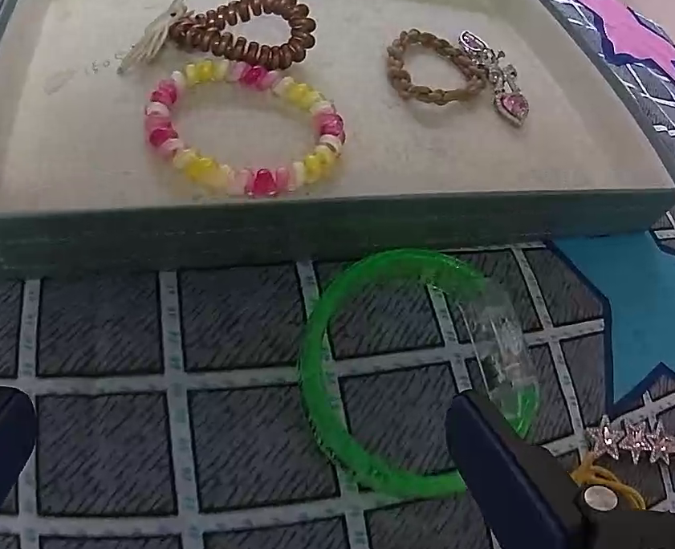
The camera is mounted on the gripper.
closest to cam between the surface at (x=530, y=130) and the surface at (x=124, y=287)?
surface at (x=124, y=287)
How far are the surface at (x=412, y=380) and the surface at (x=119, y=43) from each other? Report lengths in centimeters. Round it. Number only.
18
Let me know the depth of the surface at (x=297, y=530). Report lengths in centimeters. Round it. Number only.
12
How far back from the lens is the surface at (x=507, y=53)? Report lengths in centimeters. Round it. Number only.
26
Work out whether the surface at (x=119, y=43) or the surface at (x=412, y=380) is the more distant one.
surface at (x=119, y=43)
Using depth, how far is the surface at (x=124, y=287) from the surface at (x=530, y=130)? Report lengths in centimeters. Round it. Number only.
20
